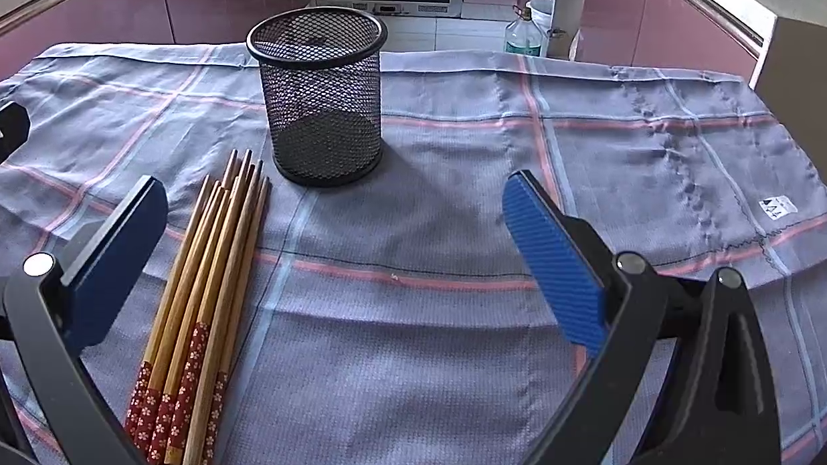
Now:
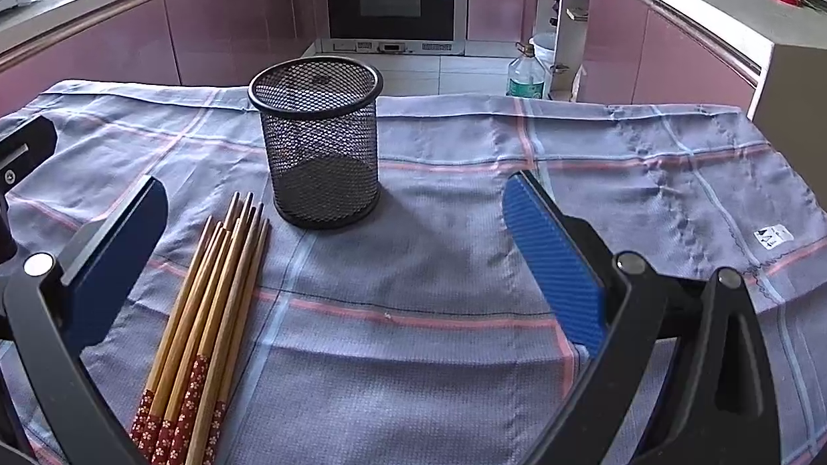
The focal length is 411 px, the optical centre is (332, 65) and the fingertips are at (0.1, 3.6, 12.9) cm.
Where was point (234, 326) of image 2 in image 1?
[235, 291]
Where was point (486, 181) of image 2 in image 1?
[491, 138]
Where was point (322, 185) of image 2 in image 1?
[323, 141]
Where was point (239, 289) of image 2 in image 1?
[239, 251]
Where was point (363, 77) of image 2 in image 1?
[366, 27]
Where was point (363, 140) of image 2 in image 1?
[365, 95]
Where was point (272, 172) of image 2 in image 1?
[272, 128]
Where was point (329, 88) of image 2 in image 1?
[329, 40]
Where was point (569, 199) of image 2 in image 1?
[577, 158]
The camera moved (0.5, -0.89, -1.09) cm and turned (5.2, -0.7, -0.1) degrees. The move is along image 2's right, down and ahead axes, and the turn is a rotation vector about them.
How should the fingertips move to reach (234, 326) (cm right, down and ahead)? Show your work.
Match in image 1: (235, 291)
Lens distortion: too large to triangulate
Estimated depth: about 19.9 cm
Right of the camera: about -5.7 cm
Down from the camera: about 15.2 cm
From the fingertips = (right, down, depth) - fingertips = (-5.7, 15.2, 19.9) - (0.1, 3.6, 12.9) = (-5.8, 11.6, 7.0) cm
Between the fingers? no
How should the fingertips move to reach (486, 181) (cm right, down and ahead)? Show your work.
Match in image 1: (491, 138)
Lens distortion: too large to triangulate
Estimated depth: about 30.3 cm
Right of the camera: about 12.3 cm
Down from the camera: about 9.3 cm
From the fingertips = (right, down, depth) - fingertips = (12.3, 9.3, 30.3) - (0.1, 3.6, 12.9) = (12.2, 5.7, 17.4) cm
Between the fingers? no
